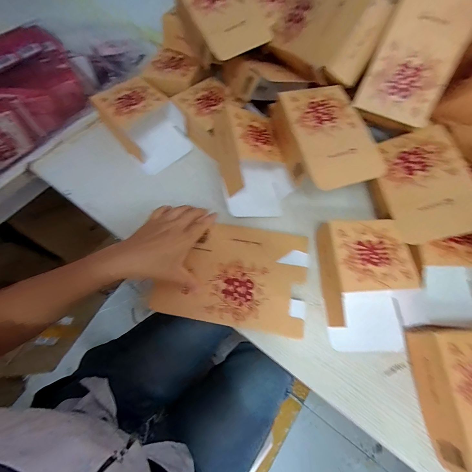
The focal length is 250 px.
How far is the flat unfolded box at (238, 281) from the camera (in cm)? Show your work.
Edges: (149, 294), (304, 322)
Real size ≈ 22.7 cm
Size in the image = √((304 - 149)² + (322 - 294)²) = 158 px
Distance = focal length × real size / size in the image = 250 × 22.7 / 158 = 35.9 cm
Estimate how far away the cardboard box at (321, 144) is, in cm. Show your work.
Edges: (310, 88), (341, 188)
Real size ≈ 15.4 cm
Size in the image = √((341 - 310)² + (188 - 88)²) = 105 px
Distance = focal length × real size / size in the image = 250 × 15.4 / 105 = 36.7 cm
